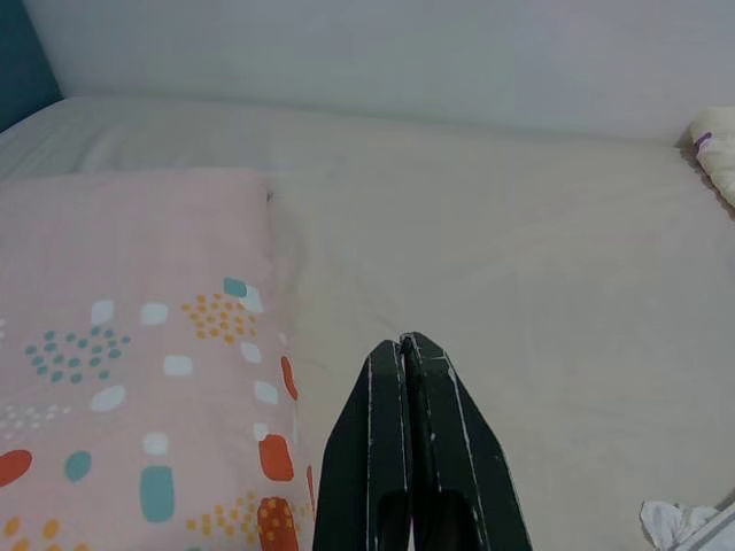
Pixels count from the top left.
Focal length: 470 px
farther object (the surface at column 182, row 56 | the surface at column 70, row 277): The surface at column 182, row 56
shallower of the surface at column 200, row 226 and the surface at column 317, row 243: The surface at column 200, row 226
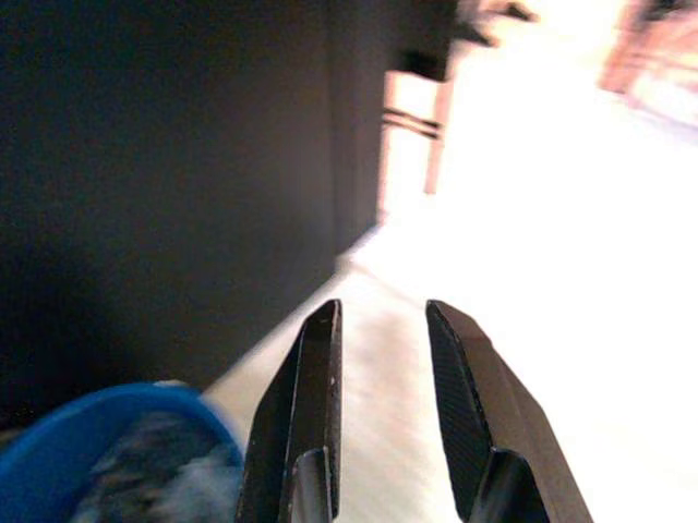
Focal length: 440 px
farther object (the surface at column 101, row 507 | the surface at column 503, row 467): The surface at column 101, row 507
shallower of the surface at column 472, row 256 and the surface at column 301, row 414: The surface at column 301, row 414
